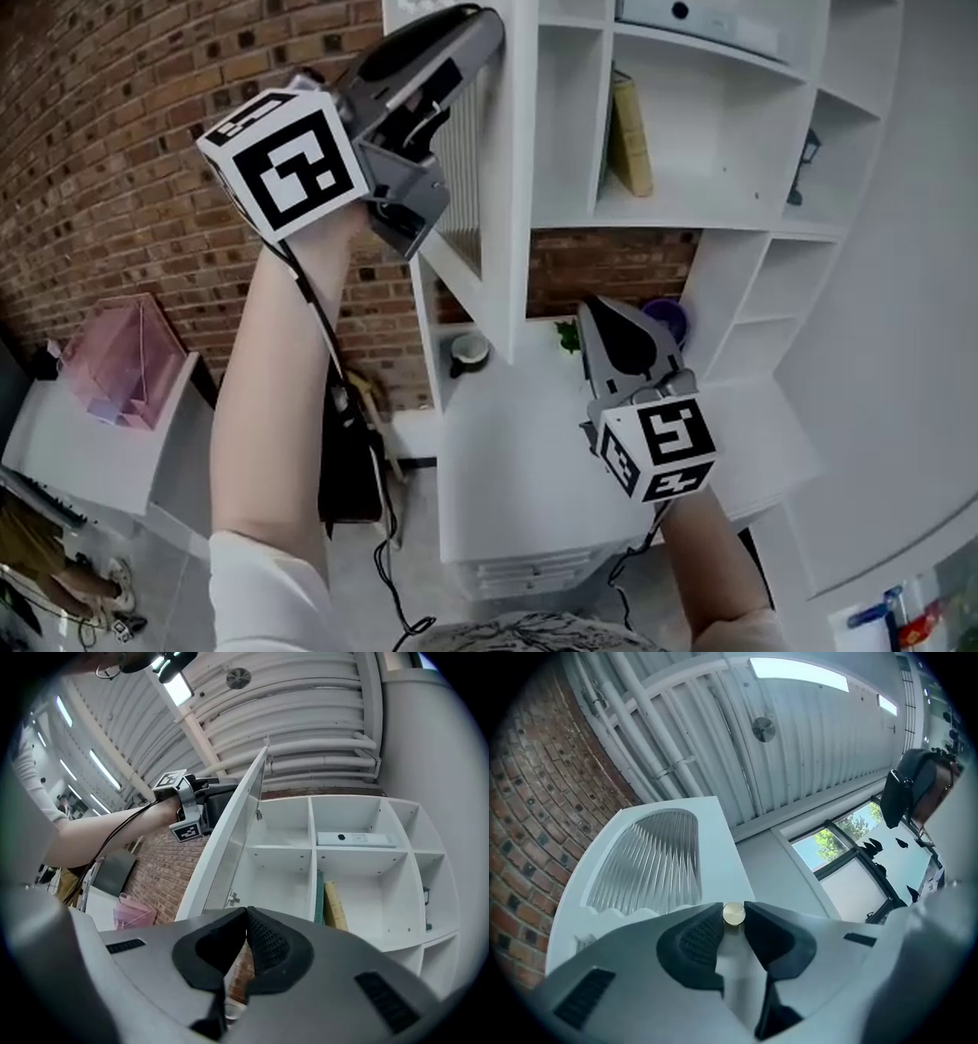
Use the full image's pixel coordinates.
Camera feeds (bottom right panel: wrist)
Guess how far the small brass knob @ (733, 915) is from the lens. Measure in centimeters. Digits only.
10.2

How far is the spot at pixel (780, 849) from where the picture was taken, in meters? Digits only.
1.363

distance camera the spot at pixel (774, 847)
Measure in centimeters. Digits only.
140.0

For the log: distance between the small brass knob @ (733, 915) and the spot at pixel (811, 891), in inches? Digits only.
47.7

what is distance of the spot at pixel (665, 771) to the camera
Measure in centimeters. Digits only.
73.4

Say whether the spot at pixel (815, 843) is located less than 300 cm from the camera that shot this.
Yes

